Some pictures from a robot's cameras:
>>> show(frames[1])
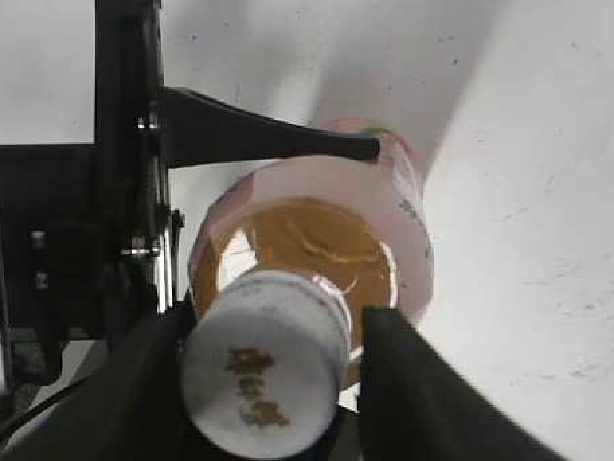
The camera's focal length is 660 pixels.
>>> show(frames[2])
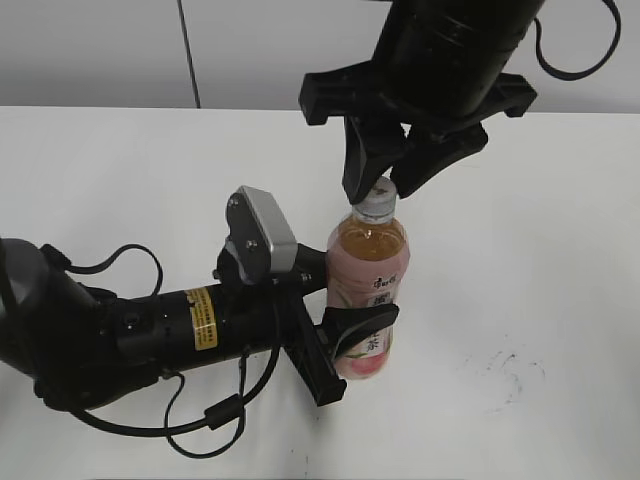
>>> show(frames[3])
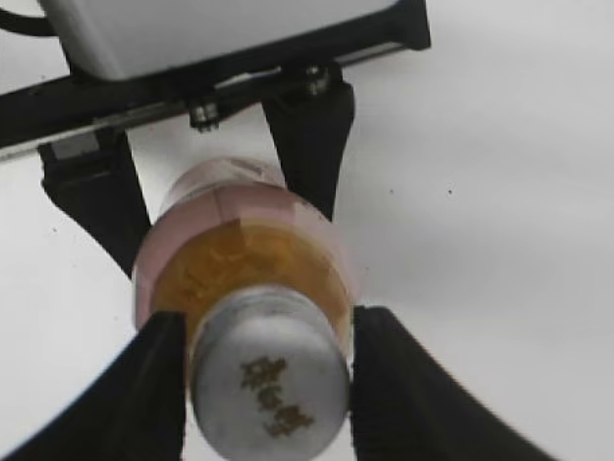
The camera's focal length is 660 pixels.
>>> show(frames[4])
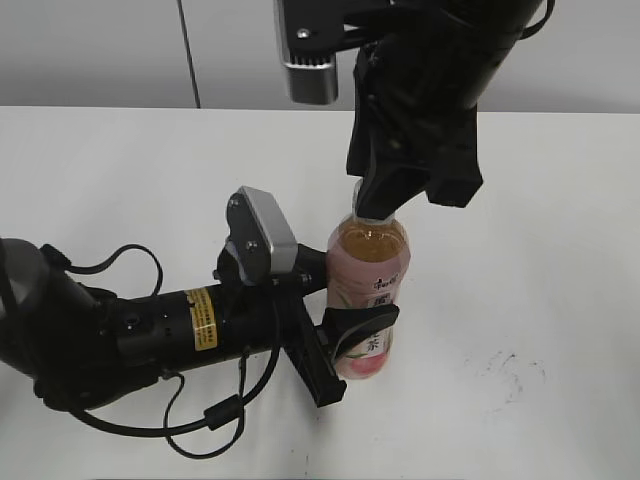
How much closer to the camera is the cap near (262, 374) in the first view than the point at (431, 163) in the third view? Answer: 232 mm
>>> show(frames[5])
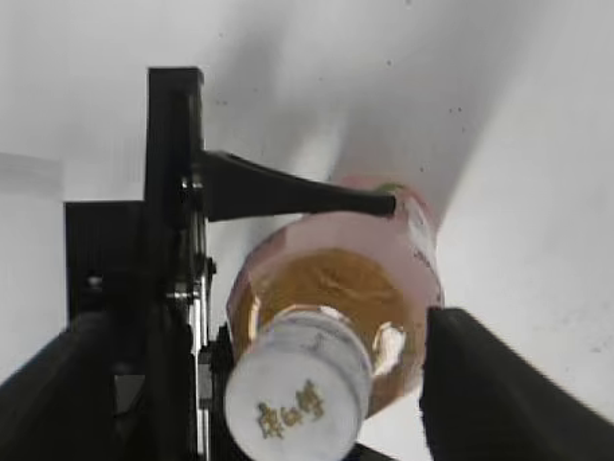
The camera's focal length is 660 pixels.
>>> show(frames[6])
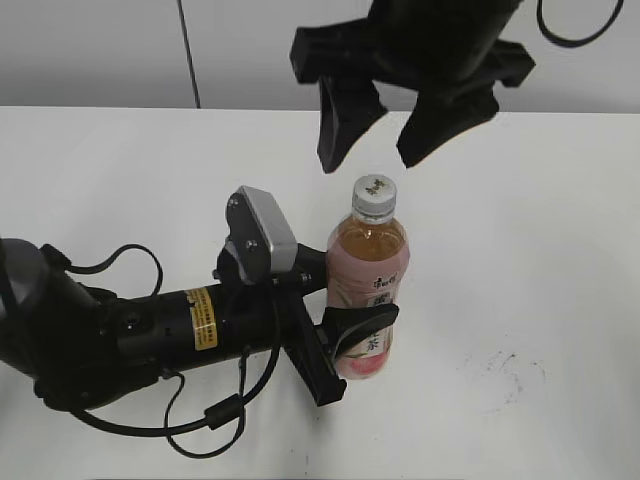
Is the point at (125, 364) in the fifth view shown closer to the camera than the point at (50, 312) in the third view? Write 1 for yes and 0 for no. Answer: 1
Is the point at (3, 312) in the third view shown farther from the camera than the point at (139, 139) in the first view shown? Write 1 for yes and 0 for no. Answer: 1
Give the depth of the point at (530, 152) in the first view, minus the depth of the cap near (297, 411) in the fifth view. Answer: 176 mm
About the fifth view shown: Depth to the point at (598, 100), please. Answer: 322 mm
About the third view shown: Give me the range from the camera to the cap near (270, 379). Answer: 114 mm
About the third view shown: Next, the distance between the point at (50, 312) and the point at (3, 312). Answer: 22 mm
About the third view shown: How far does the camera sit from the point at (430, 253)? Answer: 351 mm
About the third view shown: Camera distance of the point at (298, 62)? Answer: 197 mm
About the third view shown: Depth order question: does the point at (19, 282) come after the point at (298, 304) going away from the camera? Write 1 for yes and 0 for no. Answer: 1
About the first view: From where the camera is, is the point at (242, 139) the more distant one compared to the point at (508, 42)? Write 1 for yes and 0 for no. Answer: 0
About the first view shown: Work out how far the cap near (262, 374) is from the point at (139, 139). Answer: 117 mm
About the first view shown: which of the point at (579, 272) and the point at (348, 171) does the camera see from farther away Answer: the point at (579, 272)
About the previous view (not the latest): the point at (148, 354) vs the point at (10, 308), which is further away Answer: the point at (148, 354)
